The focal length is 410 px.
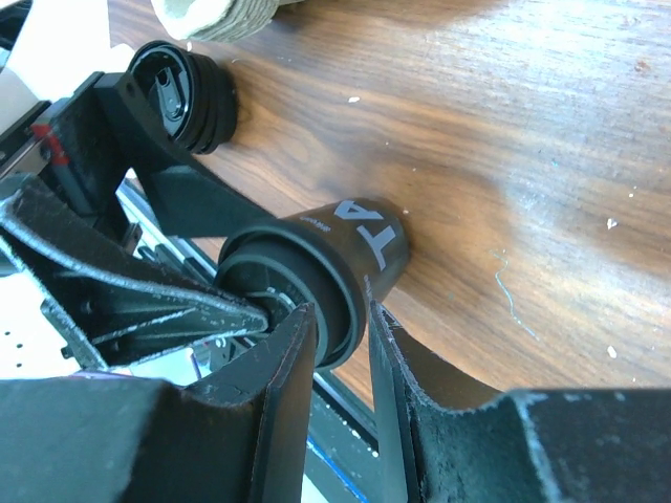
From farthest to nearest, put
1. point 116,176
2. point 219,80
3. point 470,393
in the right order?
point 219,80, point 116,176, point 470,393

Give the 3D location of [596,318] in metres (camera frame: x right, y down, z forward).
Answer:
(0.127, 0.030, 0.206)

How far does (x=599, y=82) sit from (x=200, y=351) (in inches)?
20.82

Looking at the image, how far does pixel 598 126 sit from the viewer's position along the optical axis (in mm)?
186

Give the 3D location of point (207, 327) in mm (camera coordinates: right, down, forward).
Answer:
(-69, 35, 207)

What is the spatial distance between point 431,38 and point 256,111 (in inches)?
7.09

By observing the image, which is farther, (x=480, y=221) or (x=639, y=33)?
(x=480, y=221)

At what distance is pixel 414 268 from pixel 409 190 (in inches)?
2.09

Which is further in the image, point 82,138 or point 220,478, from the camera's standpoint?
point 82,138

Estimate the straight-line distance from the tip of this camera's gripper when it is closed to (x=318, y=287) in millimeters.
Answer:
45

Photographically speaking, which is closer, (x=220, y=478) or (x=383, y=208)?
(x=220, y=478)

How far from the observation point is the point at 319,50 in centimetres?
29.3

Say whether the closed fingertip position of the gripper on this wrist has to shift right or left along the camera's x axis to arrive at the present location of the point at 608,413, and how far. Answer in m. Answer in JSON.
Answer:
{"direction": "right", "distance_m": 0.022}

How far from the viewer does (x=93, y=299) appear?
0.610 ft

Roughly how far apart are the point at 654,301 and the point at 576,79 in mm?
108

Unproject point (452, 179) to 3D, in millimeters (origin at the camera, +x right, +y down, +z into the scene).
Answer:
(64, -46, 244)

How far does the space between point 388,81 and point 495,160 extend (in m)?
0.087

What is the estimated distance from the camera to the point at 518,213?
0.221m

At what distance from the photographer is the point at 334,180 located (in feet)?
1.026

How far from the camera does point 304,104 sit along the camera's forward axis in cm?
31.6

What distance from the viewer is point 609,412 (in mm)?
32

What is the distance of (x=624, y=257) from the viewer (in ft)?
0.626

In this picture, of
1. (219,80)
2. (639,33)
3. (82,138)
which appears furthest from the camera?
(219,80)

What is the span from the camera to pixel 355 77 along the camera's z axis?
0.904 ft

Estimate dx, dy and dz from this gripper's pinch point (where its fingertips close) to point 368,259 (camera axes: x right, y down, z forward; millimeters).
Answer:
(15, -17, 74)

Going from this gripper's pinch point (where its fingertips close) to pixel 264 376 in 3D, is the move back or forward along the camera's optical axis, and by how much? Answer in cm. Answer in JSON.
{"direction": "back", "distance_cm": 6.9}

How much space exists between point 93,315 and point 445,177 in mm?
199
